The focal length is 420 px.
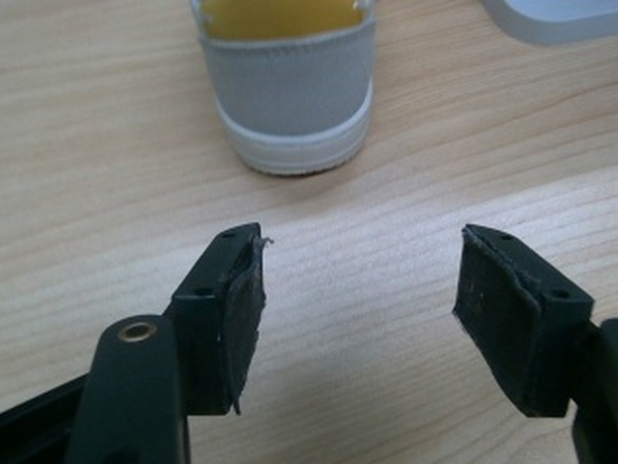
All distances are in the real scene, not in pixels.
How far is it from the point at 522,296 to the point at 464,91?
135 mm

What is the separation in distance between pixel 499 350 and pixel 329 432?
0.204 feet

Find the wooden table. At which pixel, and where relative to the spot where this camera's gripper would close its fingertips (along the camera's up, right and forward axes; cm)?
[31, 174], offset (3.1, -12.6, 6.0)

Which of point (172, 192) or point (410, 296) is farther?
point (172, 192)

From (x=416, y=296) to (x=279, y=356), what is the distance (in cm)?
5.0

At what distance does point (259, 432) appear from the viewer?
124mm

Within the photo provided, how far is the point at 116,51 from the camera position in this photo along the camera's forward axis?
0.207 m

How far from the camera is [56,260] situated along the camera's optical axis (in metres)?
0.155

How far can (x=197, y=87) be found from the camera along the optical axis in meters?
0.192

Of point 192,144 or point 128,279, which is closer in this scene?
point 128,279

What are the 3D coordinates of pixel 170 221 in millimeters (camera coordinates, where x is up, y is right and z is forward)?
(4, -52, 159)

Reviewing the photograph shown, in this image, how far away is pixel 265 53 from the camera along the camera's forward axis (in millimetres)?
125

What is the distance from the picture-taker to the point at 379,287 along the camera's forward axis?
14.3 cm

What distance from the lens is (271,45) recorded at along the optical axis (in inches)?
4.87

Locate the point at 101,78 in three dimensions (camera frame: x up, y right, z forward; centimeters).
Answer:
(7.2, -9.7, 19.9)

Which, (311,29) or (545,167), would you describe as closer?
(311,29)

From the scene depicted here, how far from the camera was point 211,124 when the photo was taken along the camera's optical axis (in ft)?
0.595

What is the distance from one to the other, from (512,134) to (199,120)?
5.22 inches
